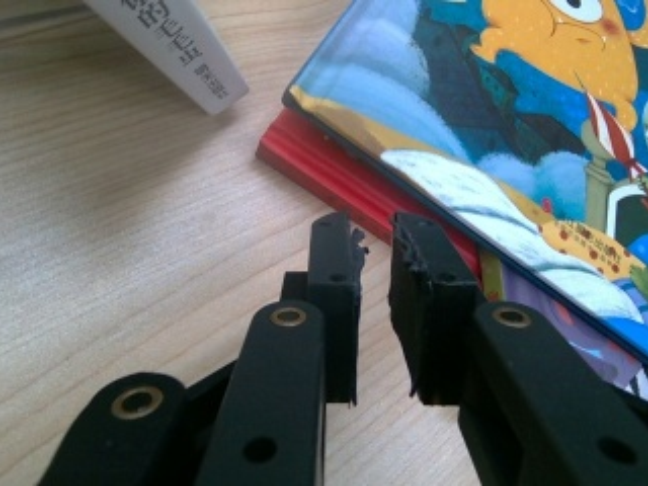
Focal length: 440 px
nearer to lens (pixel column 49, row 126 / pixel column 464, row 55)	pixel column 49, row 126
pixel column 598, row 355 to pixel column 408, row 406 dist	7 centimeters
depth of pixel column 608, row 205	16 centimeters
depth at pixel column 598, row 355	15 centimeters
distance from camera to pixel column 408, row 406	15 centimeters
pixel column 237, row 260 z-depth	14 centimeters
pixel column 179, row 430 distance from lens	6 centimeters
